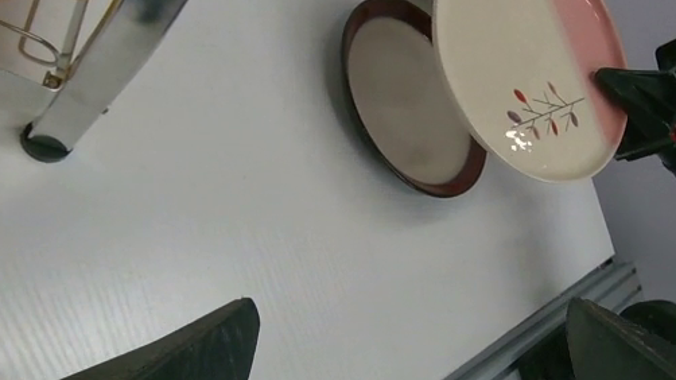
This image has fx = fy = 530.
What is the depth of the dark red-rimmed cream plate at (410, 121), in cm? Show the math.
Real span ≈ 19.3 cm
Edge pixels: (365, 2), (445, 197)
Span in pixels = √((445 − 365)² + (197 − 2)²) = 211 px
Distance = focal length × real span ÷ span in pixels = 530 × 19.3 ÷ 211 = 48.5 cm
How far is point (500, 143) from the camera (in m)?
0.400
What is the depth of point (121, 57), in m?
0.220
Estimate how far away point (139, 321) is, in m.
0.307
